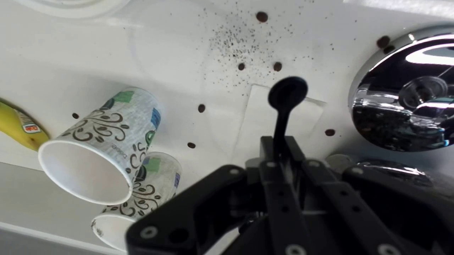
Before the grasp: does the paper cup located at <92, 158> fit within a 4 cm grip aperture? No
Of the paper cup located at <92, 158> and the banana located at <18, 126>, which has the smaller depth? The paper cup
